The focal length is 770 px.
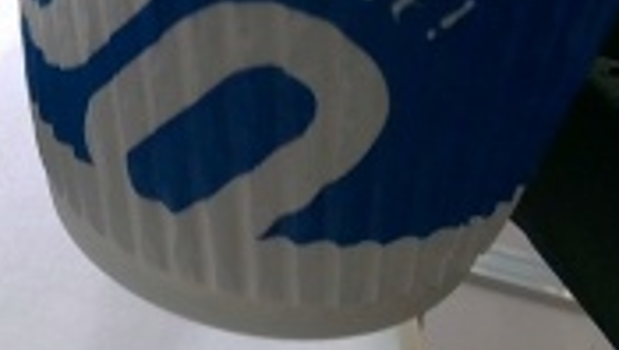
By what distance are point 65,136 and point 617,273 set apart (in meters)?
0.06

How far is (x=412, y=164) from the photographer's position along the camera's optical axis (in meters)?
0.08

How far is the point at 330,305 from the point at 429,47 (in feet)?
0.12

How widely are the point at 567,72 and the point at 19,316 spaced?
23.7cm

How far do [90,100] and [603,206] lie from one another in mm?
59

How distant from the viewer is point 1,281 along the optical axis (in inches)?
10.70

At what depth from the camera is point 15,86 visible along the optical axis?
361 mm

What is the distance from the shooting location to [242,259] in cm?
9.0

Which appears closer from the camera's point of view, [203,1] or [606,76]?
[203,1]

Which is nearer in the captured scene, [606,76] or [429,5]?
[429,5]

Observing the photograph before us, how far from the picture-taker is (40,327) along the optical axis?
0.26m

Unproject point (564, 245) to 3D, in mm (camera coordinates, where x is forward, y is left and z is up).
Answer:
(102, -30, -8)

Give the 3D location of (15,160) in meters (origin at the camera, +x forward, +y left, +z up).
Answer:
(0.321, 0.128, 0.005)

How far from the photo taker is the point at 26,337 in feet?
0.85

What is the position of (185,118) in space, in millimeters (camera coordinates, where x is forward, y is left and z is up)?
(77, 13, 6)

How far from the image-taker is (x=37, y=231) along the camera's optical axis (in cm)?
29.5

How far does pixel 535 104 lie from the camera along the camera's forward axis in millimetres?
70

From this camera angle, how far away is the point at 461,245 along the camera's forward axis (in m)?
0.08

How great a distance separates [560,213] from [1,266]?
229mm

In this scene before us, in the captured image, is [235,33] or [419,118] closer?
[235,33]
